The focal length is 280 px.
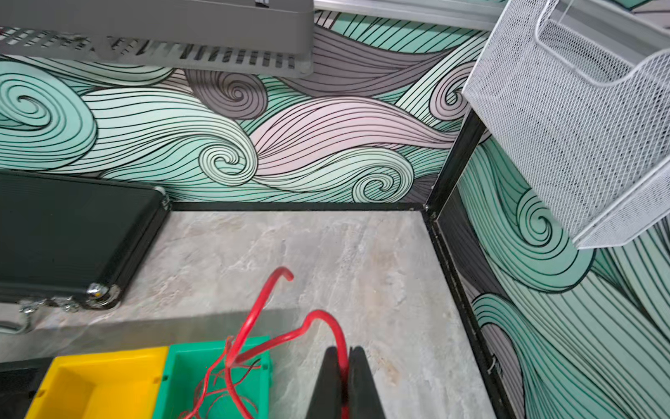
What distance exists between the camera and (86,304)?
415 mm

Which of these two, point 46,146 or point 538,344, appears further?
point 46,146

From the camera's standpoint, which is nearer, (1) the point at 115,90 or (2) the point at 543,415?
(2) the point at 543,415

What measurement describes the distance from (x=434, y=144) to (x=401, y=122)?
99 millimetres

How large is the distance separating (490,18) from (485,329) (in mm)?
499

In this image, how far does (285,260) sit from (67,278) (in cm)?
31.2

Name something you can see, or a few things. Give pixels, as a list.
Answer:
- red cable (254,314)

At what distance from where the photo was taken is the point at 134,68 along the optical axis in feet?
1.434

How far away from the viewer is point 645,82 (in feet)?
0.704

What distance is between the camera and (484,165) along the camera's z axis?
1.750ft

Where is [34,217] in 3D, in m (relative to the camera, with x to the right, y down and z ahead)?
(-0.483, 0.010, 0.465)

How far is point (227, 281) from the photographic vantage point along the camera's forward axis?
50.0 centimetres

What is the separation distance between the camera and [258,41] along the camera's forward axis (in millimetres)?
271

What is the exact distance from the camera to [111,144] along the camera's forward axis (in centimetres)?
52.1

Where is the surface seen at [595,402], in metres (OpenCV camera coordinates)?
(0.323, 0.224, 0.339)

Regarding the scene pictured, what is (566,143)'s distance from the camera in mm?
278

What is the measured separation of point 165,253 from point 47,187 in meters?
0.226
